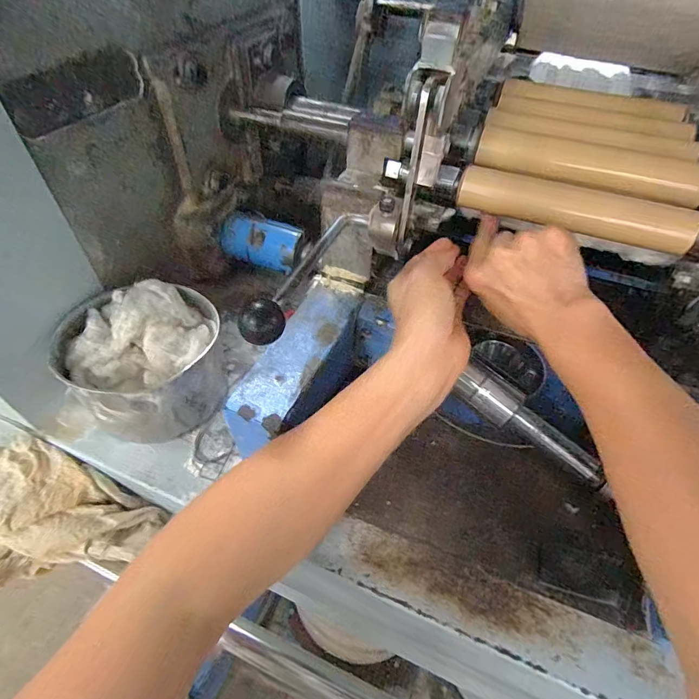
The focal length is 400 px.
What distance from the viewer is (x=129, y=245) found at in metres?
0.415

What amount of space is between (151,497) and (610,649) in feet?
1.212

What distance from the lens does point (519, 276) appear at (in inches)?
11.48

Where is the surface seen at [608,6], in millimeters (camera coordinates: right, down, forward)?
(226, -298, 349)

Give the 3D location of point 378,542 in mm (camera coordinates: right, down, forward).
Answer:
(23, 155, 323)

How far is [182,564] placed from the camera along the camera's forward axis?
0.759 feet

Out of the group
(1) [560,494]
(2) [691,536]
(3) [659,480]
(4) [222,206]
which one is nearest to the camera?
(2) [691,536]

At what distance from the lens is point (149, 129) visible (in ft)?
1.291

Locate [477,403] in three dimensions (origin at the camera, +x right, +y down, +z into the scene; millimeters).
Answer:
(118, 50, 371)

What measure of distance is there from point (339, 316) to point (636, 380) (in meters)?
0.222

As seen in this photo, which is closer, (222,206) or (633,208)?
(633,208)

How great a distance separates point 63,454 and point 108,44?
1.178 feet

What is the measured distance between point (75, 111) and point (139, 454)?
0.292 m

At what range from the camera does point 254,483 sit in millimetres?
250

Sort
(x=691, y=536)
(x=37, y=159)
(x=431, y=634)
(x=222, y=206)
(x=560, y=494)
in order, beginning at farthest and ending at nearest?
(x=222, y=206), (x=431, y=634), (x=560, y=494), (x=37, y=159), (x=691, y=536)

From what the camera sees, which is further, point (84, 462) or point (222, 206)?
point (222, 206)

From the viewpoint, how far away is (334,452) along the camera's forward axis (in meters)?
0.251

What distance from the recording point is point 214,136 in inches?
18.03

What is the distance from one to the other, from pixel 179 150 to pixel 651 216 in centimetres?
44.6

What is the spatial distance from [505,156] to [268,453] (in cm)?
31.0

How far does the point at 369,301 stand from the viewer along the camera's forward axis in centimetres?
37.8

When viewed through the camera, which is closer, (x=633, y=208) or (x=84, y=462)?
(x=633, y=208)

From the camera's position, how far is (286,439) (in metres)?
0.262
